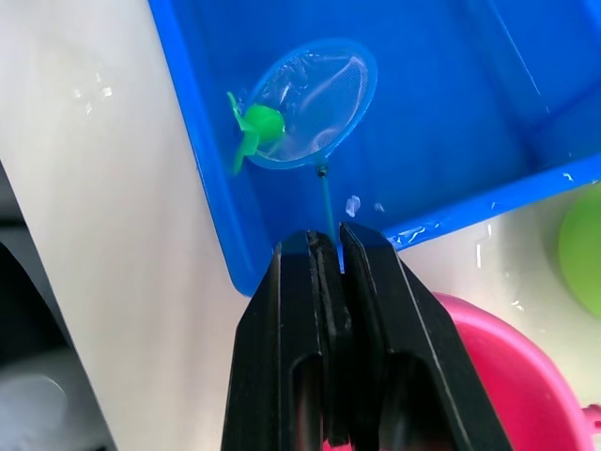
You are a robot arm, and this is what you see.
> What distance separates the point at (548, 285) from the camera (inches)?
Roughly 8.4 in.
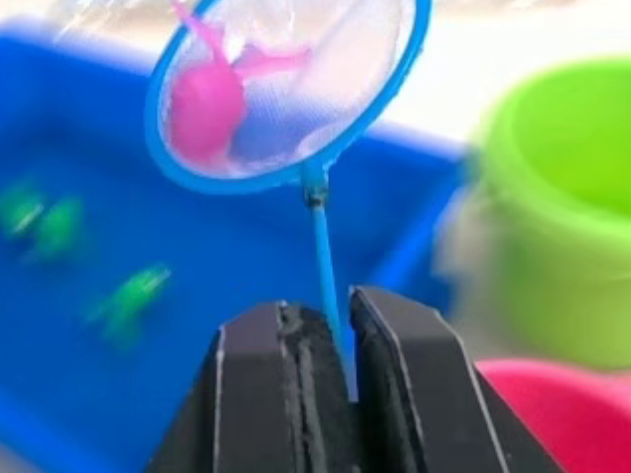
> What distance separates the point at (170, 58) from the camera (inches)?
Roughly 8.1 in.
